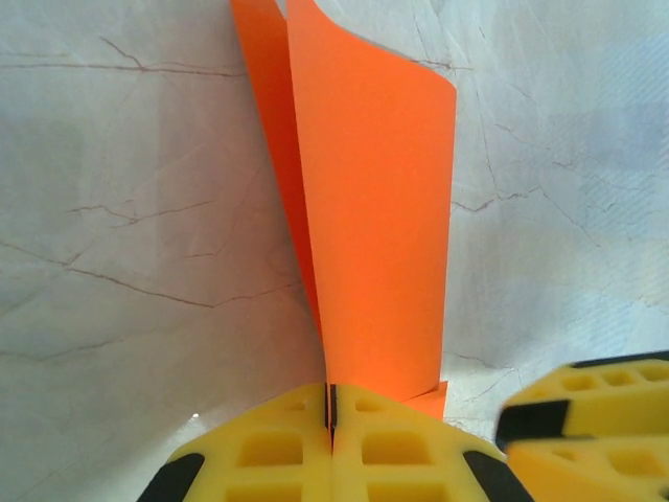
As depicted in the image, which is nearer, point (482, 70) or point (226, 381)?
point (226, 381)

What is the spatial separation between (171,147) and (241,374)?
56 millimetres

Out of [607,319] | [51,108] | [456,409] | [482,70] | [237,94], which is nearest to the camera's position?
[51,108]

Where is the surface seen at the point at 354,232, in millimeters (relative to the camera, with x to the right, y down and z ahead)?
(7, -5, 113)

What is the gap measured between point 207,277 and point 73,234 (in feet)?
0.091

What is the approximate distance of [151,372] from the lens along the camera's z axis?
0.287 ft

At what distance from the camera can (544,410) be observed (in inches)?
5.18

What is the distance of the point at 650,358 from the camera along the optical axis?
140 millimetres

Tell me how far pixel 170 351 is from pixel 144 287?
0.052 ft

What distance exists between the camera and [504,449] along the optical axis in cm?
13.6

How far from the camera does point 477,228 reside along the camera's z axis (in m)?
0.158

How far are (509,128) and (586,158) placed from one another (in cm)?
8.1

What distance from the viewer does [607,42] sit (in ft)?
0.684

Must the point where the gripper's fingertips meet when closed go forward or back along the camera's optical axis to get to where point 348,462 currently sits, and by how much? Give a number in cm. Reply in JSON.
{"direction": "back", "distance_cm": 3.4}

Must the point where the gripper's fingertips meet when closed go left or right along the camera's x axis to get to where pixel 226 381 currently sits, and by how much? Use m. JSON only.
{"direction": "left", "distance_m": 0.026}

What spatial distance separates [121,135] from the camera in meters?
0.077

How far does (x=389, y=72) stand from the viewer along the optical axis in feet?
0.371

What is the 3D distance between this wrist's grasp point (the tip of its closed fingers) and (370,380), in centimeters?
3.7

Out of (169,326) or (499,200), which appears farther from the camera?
(499,200)

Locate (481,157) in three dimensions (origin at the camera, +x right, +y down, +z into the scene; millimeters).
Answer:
(57, -35, 152)

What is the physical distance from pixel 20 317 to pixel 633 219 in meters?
0.334

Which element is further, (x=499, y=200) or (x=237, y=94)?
(x=499, y=200)

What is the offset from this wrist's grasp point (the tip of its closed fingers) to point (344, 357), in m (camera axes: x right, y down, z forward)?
(0.004, -0.005, 0.025)

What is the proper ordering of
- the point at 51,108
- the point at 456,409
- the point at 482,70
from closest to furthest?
the point at 51,108
the point at 482,70
the point at 456,409

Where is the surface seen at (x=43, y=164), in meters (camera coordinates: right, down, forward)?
(-0.050, -0.015, 0.071)

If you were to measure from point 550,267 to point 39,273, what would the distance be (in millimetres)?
209

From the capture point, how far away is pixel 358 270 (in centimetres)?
11.6
